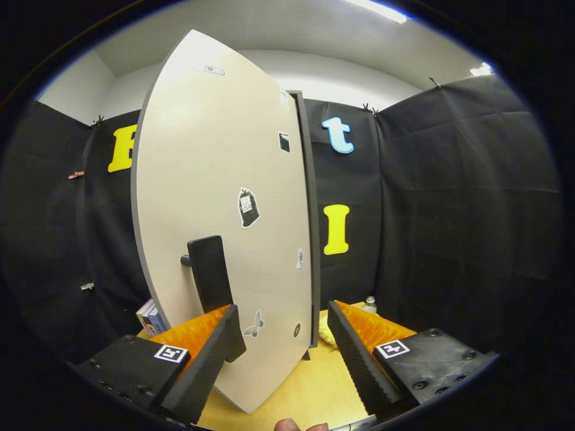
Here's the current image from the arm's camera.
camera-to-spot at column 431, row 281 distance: 30.3 inches
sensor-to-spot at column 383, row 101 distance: 44.8 inches
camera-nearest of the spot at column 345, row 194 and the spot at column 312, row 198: The spot at column 312, row 198
